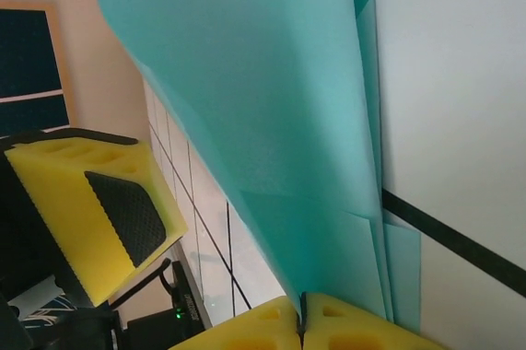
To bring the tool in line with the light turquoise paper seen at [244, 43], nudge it left.
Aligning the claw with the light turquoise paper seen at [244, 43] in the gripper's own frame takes 12 mm left and 64 mm up.
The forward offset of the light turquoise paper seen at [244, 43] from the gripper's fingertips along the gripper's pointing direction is 9 mm.
